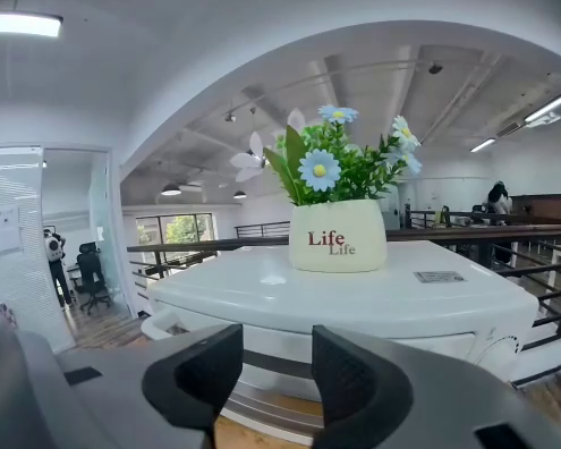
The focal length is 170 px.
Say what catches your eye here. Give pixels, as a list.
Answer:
- handle (272, 365)

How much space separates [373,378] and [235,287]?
0.15 m

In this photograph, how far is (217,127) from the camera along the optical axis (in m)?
3.75

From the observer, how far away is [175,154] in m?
4.37

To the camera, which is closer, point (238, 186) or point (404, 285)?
point (404, 285)

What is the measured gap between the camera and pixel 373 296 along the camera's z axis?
0.12 metres

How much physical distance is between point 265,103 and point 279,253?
3979 millimetres

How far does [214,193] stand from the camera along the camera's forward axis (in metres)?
5.70

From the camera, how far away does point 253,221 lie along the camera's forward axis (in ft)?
19.50

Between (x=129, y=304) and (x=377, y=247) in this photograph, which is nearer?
(x=377, y=247)

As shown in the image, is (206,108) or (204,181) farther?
(204,181)

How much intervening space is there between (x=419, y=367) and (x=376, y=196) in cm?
18.4

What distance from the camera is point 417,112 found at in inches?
125.77

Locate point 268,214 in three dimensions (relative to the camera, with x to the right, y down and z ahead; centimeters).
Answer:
(-42.5, -33.4, 582.2)

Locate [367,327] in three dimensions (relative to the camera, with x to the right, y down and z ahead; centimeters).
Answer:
(6.1, 7.1, 9.9)

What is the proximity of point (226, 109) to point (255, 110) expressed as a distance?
2.066 feet

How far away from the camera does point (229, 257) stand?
31.0 centimetres

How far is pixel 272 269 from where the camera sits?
0.22 meters
